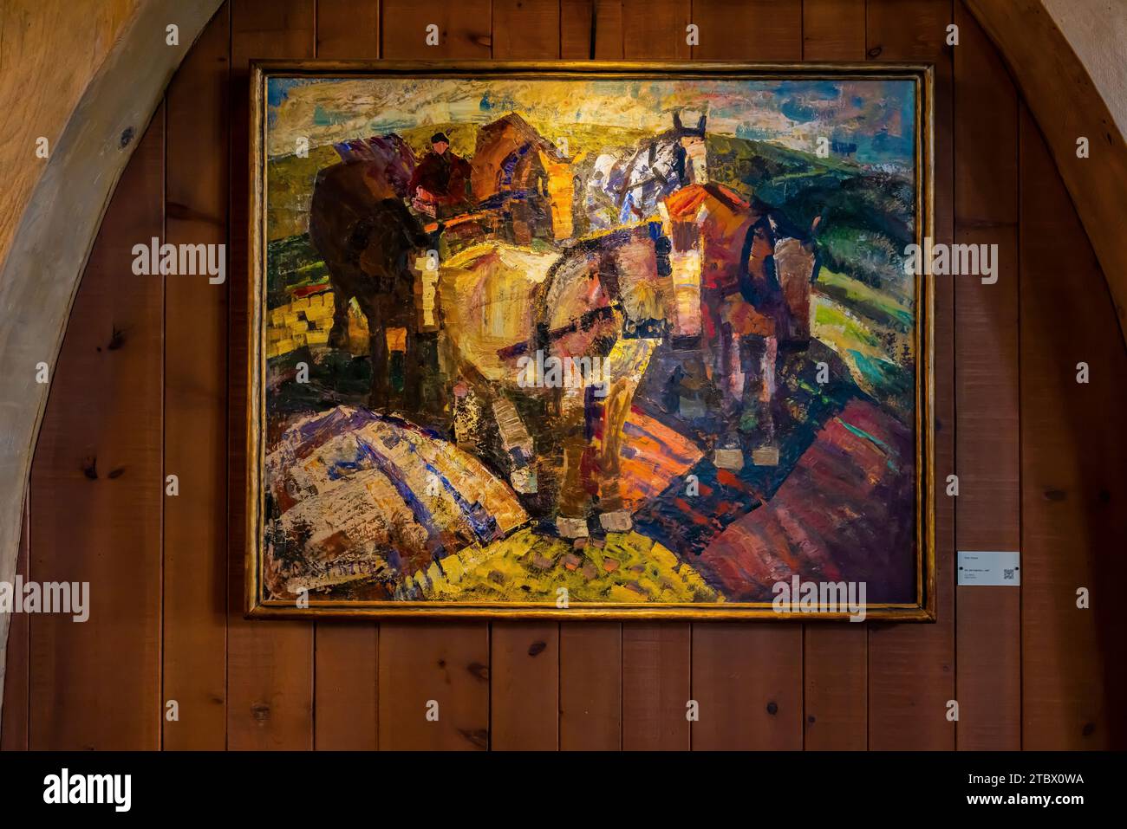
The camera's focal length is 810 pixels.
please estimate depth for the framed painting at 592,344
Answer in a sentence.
The camera depth at the framed painting at 592,344 is 1.33 m.
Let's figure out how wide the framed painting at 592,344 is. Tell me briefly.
The framed painting at 592,344 measures 1.11 m across.
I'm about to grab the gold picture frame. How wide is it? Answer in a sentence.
The estimated width of the gold picture frame is 1.14 m.
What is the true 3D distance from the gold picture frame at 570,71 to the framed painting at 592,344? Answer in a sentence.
The distance separating the gold picture frame at 570,71 and the framed painting at 592,344 is roughly 0.44 m.
